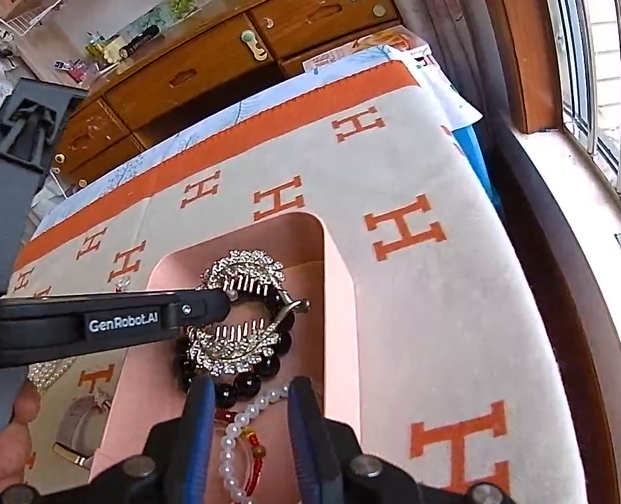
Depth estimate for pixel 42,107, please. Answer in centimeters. I'd say 12 centimeters.
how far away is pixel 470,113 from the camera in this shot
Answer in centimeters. 56 centimeters or so.
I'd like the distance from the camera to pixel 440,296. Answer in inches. I'd estimate 8 inches.
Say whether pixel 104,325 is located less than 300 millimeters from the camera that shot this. Yes.
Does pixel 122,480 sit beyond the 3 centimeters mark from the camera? Yes.
